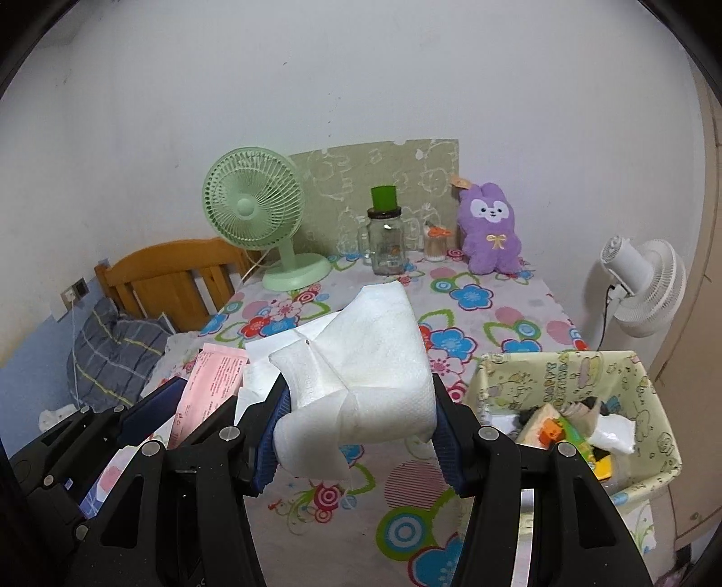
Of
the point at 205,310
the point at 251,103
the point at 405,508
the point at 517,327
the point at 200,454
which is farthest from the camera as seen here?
the point at 205,310

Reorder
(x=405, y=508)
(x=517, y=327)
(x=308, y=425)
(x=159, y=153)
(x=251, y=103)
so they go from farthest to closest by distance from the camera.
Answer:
(x=159, y=153)
(x=251, y=103)
(x=517, y=327)
(x=405, y=508)
(x=308, y=425)

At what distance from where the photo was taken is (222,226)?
493 millimetres

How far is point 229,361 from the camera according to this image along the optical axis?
0.467 ft

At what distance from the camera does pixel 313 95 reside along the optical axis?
511 millimetres

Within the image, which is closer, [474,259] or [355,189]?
[474,259]

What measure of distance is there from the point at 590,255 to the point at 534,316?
0.467m

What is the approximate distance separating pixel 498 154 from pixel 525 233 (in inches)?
8.65

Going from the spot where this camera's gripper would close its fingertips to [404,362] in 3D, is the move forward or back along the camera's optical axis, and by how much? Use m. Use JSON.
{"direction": "back", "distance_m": 0.032}

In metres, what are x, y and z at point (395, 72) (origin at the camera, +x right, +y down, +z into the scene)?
(0.083, -0.538, 0.456)

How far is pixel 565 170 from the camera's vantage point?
0.499 m

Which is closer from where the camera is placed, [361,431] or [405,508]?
[361,431]

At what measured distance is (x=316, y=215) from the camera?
688 millimetres

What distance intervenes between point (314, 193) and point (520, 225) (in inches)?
21.15

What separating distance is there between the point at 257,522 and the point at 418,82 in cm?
80.7

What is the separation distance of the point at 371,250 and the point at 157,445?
54.8 centimetres

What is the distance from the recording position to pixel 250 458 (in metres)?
0.065

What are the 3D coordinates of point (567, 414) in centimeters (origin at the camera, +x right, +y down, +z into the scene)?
(18.2, 9.1, 17.9)

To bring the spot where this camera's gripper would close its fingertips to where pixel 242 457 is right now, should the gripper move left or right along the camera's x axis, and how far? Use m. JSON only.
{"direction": "left", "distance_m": 0.034}

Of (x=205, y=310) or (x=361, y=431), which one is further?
(x=205, y=310)

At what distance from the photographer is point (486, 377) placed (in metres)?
0.209

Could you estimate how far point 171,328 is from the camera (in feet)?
2.960

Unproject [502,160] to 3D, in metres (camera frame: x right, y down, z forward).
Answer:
(0.346, -0.357, 0.532)

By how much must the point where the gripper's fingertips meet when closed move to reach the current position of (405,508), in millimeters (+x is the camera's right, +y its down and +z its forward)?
(43, 149, 81)

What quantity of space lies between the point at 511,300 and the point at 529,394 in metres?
0.273

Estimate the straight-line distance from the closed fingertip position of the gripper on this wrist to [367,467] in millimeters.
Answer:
177

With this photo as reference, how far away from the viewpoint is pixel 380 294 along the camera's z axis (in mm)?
122
